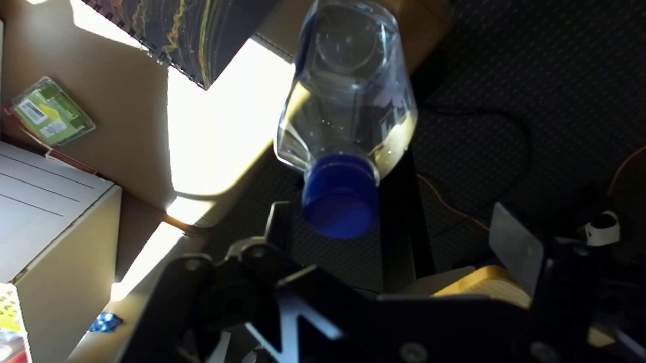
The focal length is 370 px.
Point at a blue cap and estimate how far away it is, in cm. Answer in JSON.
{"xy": [339, 192], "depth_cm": 14.0}
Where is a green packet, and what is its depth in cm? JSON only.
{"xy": [54, 119], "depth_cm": 59.8}
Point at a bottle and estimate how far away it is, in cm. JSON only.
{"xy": [348, 119], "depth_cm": 17.9}
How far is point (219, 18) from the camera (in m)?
0.265
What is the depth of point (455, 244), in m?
1.491
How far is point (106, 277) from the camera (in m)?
0.867
